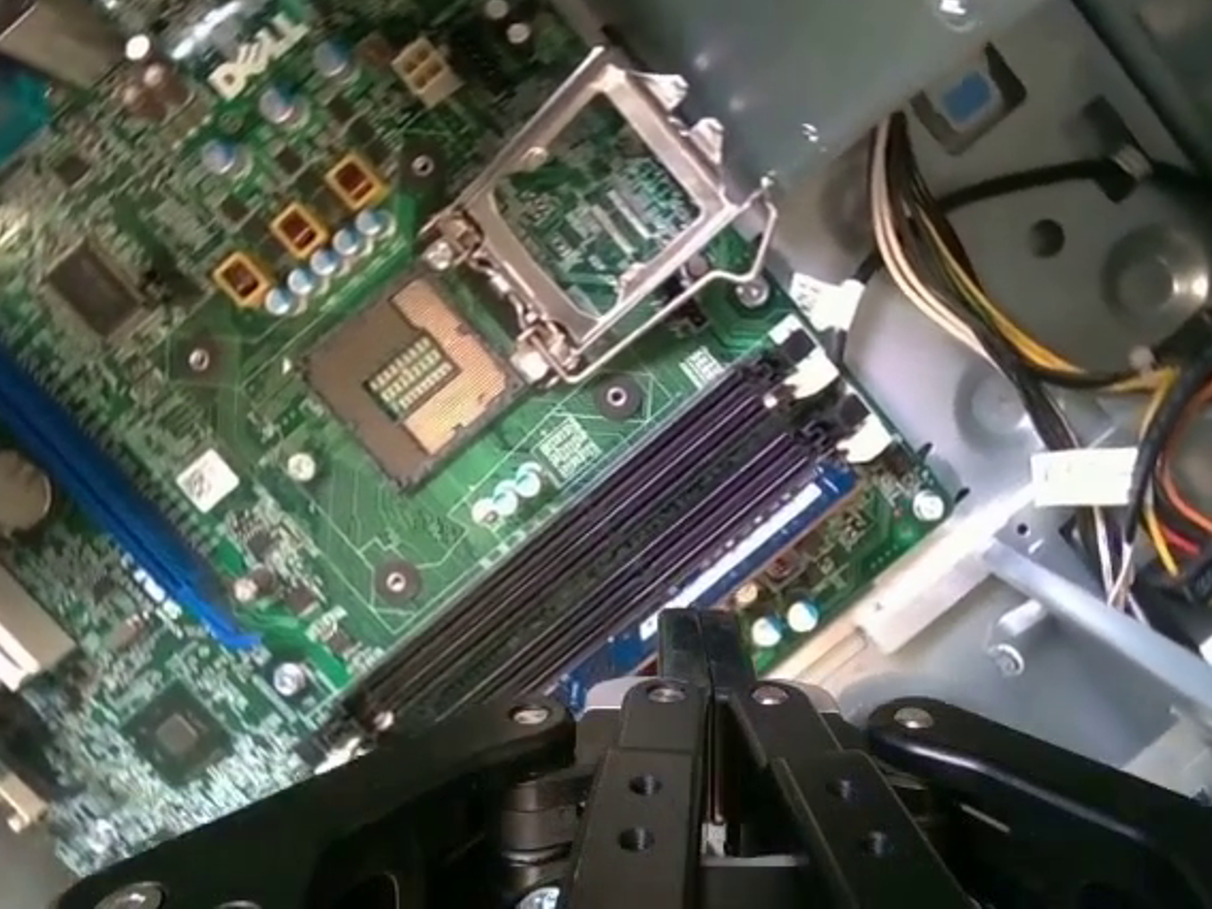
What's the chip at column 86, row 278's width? Maybe 2.2 cm.
